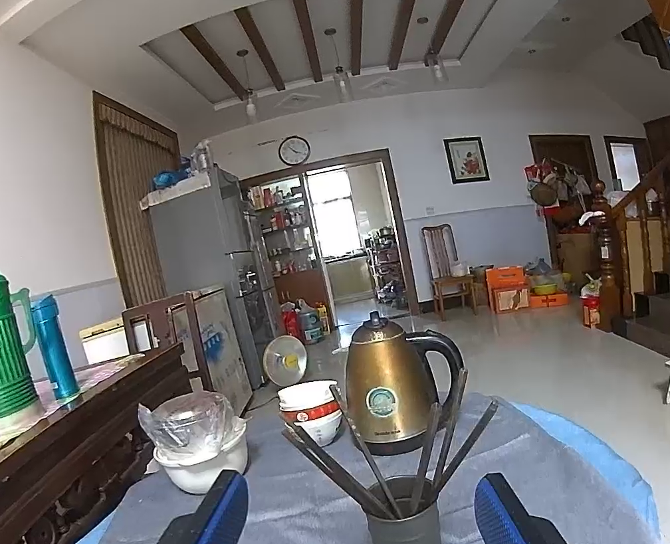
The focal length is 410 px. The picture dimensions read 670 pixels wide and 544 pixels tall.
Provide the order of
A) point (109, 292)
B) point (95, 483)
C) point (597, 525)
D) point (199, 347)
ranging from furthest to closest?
1. point (109, 292)
2. point (199, 347)
3. point (95, 483)
4. point (597, 525)

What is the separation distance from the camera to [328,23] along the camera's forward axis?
2910 millimetres

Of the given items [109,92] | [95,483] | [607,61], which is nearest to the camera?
[95,483]

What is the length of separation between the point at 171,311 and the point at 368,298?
3614mm

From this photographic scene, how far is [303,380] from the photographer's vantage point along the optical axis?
3143 millimetres

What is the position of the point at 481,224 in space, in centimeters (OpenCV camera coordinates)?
(174.0, -63.3, 471.7)

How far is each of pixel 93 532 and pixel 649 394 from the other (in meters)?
2.35

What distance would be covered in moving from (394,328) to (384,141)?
442.7 centimetres

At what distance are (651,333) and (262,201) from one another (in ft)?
13.95

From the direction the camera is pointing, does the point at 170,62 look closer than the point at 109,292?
No

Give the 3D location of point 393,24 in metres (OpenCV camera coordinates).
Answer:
(0.451, -2.200, 3.076)

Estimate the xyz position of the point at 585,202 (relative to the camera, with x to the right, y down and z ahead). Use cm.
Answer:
(322.5, -109.7, 464.0)

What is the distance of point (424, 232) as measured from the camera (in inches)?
185.81

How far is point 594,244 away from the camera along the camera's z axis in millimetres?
4063

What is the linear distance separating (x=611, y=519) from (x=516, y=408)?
1.206ft

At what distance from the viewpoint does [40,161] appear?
1.85 meters

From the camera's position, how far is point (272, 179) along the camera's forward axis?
4.83 meters

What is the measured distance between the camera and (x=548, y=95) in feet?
14.82

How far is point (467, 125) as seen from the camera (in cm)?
466.3

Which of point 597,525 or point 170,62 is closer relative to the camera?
point 597,525

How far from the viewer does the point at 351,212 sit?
5029 mm

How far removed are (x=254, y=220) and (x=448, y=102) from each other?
274.4 cm

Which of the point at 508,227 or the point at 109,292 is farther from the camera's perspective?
the point at 508,227
